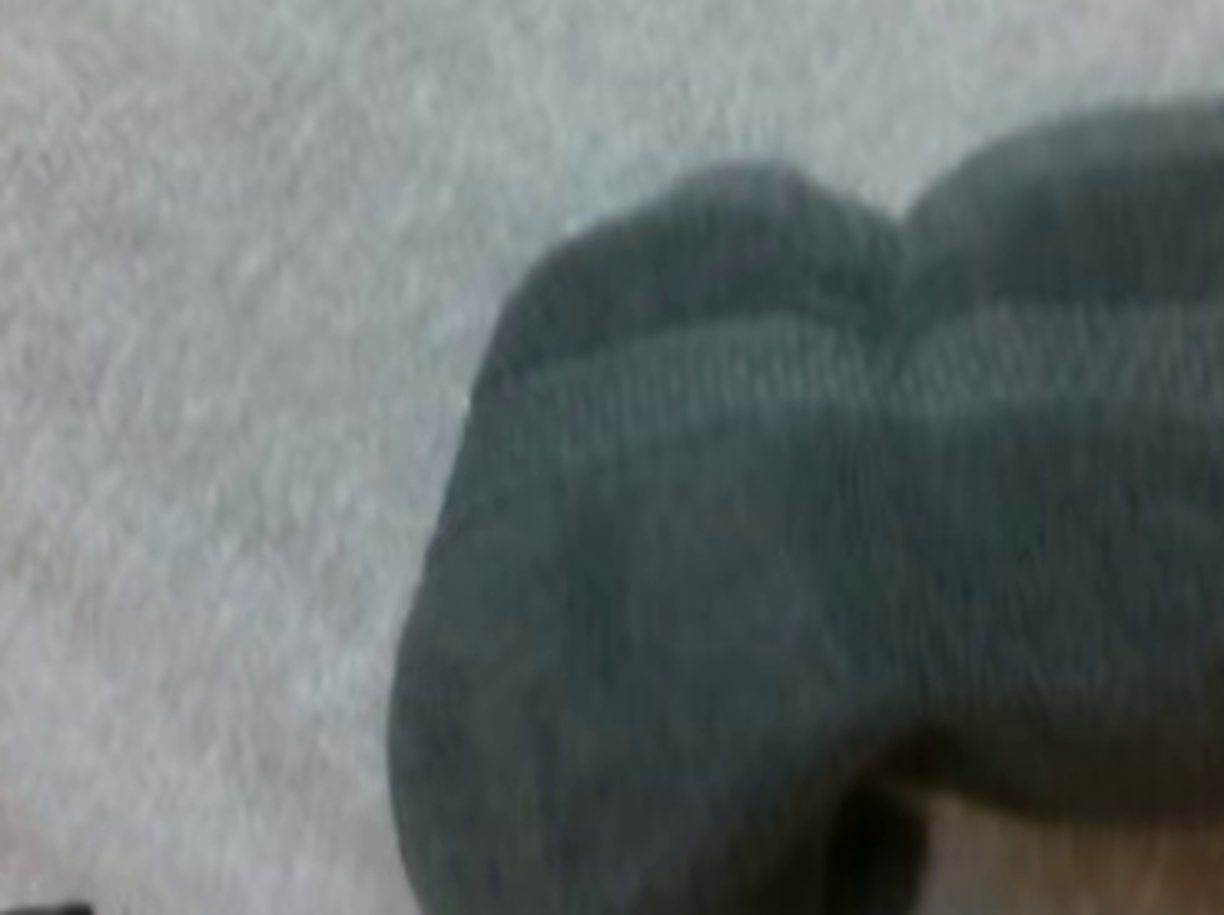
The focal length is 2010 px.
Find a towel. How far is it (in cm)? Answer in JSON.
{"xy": [1033, 495], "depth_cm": 32.3}
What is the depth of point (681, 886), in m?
0.32
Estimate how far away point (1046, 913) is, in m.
0.37
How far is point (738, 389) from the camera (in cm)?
33.9
